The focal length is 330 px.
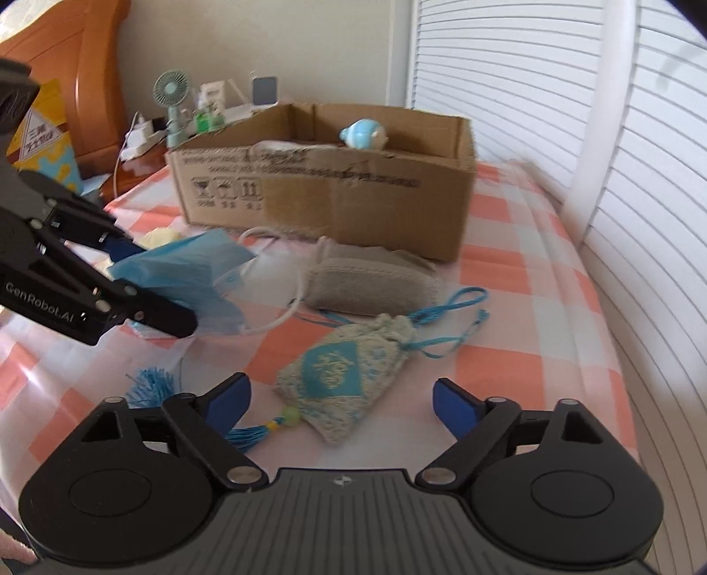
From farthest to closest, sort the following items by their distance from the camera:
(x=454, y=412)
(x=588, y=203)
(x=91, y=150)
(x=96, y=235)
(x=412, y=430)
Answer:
(x=91, y=150) > (x=588, y=203) > (x=96, y=235) > (x=412, y=430) > (x=454, y=412)

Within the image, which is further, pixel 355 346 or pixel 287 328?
pixel 287 328

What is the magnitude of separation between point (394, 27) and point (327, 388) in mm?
1019

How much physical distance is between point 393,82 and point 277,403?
39.29 inches

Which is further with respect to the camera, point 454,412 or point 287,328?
point 287,328

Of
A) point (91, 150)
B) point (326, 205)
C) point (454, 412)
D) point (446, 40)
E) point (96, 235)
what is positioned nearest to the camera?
point (454, 412)

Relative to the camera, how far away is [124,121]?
0.661 m

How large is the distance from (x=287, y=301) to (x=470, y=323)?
116 mm

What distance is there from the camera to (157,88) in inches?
23.38

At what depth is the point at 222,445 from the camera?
71 millimetres

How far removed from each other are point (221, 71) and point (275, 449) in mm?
1011

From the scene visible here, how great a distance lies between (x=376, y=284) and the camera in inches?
7.99

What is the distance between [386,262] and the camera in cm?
21.8

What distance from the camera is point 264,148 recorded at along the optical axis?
0.209m

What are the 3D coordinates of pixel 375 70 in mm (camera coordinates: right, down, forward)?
(94, -699, 808)

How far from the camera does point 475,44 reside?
456 millimetres

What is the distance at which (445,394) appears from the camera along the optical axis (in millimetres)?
132

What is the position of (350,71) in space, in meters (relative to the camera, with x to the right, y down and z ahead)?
(0.018, -0.689, 0.807)

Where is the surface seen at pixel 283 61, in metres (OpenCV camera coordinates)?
(-0.179, -0.699, 0.757)

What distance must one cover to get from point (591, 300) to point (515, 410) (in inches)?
7.59

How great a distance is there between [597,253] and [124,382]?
43.7 cm

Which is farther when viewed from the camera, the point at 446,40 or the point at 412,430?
the point at 446,40

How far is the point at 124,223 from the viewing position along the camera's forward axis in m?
0.297
